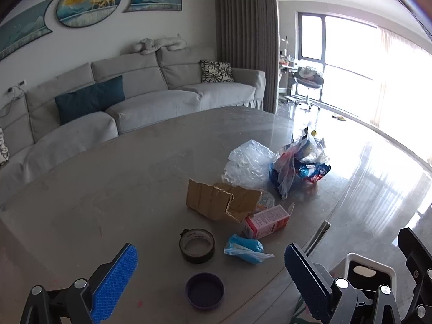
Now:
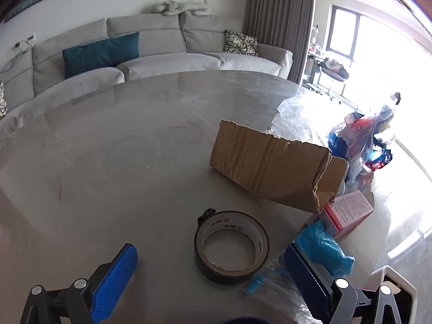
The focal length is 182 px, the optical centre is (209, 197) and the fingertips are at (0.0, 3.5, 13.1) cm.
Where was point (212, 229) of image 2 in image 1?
[188, 238]
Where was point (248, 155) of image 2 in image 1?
[204, 198]
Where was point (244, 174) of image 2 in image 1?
[203, 208]
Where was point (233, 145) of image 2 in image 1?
[196, 194]
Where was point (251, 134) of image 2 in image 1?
[204, 187]
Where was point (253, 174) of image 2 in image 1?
[207, 208]
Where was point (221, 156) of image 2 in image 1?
[191, 200]
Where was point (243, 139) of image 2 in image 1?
[200, 190]
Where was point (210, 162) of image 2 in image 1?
[186, 203]
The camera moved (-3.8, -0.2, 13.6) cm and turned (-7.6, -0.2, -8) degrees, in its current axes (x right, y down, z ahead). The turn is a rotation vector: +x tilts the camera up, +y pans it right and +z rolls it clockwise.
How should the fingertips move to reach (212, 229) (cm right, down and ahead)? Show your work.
Same point in image 1: (188, 238)
Lens distortion: small
Without the rotation = (188, 238) rotated by (7.6, 0.2, 8) degrees = (185, 210)
Shift in x = 185 - 212 = -27 px
Pixels from centre = 185 - 209 = -24 px
Depth = (focal length * move right - pixels from centre * move ahead) / shift = (182 * (-3.8) - (-24) * 13.6) / (-27) = (-691.6 - (-326.4)) / (-27) = -365.2 / (-27) = 13.5 cm
Right of the camera = (x - centre x) * depth / focal length = (212 - 209) * 13.5 / 182 = 0.2 cm
Down from the camera = (y - centre y) * depth / focal length = (229 - 197) * 13.5 / 182 = 2.4 cm
From the fingertips = (right, down, depth) - fingertips = (0.2, 2.4, 13.5) - (0.0, 3.5, 13.1) = (0.2, -1.1, 0.4) cm
Between the fingers? maybe
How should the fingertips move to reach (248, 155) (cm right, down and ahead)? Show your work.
Same point in image 1: (204, 198)
Lens distortion: small
Without the rotation = (204, 198) rotated by (7.6, 0.2, 8) degrees = (206, 173)
Shift in x = 206 - 248 = -42 px
Pixels from centre = 206 - 209 = -3 px
Depth = (focal length * move right - pixels from centre * move ahead) / shift = (182 * (-3.8) - (-3) * 13.6) / (-42) = (-691.6 - (-40.8)) / (-42) = -650.8 / (-42) = 15.5 cm
Right of the camera ~ 3.5 cm
Down from the camera ~ -3.6 cm
From the fingertips = (right, down, depth) - fingertips = (3.5, -3.6, 15.5) - (0.0, 3.5, 13.1) = (3.5, -7.1, 2.4) cm
Between the fingers? no
